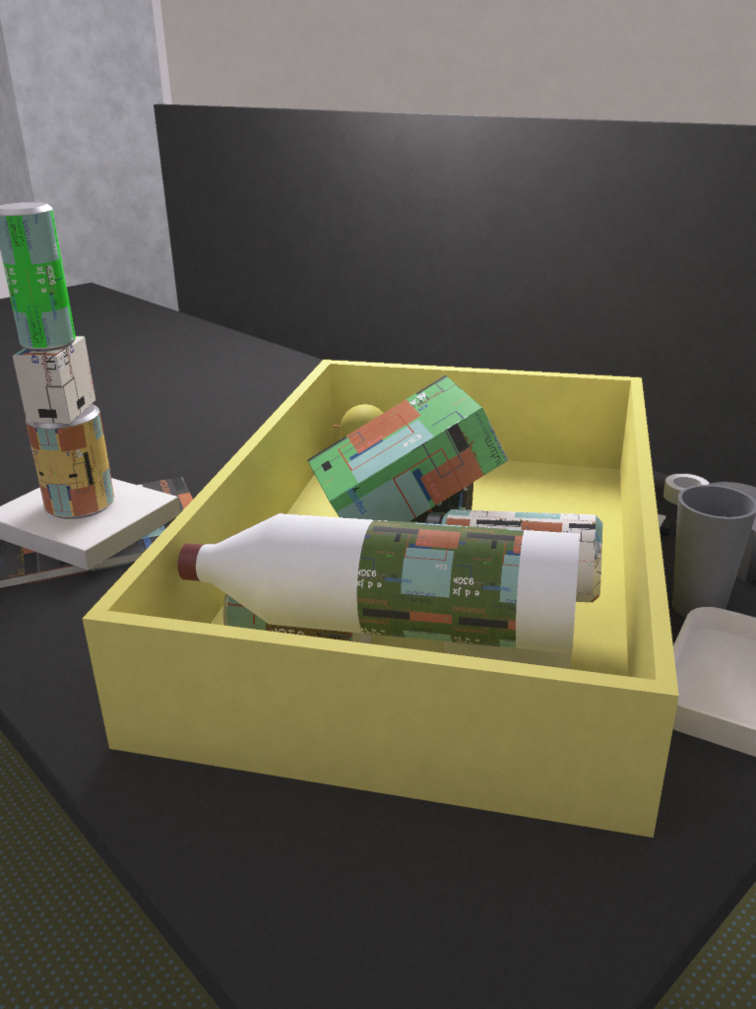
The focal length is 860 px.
the spot at pixel (177, 696) distance from viewpoint ... 24.3 in
d(the bottle located at (400, 579), the box located at (55, 382)) ... 17.4 in
the box located at (55, 382) z-depth ... 33.4 in
